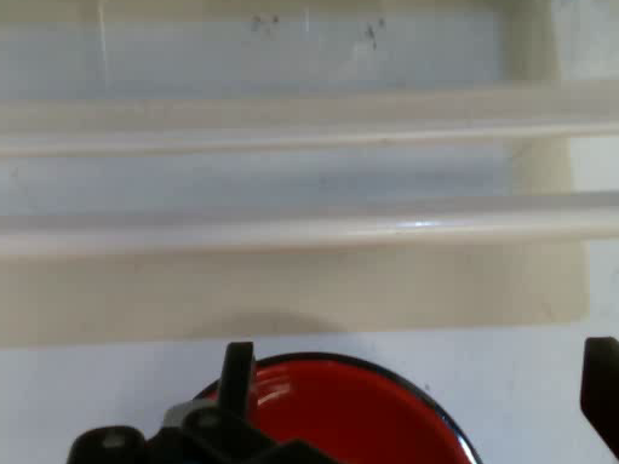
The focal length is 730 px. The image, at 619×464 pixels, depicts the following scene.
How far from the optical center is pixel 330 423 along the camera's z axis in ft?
1.14

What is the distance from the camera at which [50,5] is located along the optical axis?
0.48 meters

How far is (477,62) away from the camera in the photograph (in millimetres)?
478

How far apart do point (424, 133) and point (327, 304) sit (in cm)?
13.4

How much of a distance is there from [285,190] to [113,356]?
0.451 feet

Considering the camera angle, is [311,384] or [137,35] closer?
[311,384]

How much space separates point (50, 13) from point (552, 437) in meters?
0.40

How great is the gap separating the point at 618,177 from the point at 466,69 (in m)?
0.11

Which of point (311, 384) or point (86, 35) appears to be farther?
point (86, 35)

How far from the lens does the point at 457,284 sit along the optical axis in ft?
1.37

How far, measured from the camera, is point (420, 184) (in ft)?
1.45

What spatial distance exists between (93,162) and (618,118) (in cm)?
28.8

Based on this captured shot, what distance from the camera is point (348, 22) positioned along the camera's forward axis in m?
0.49

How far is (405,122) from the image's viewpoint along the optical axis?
1.040 ft

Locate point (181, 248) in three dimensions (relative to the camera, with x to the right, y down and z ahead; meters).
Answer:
(-0.054, 0.007, 0.306)

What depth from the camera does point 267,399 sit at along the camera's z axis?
341mm

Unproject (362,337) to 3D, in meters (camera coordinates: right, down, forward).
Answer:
(0.029, 0.058, 0.403)

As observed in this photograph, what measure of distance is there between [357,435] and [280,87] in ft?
0.74

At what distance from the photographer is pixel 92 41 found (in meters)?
0.47

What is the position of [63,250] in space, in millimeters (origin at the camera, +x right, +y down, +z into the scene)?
(-102, 8, 301)

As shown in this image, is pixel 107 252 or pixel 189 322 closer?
pixel 107 252
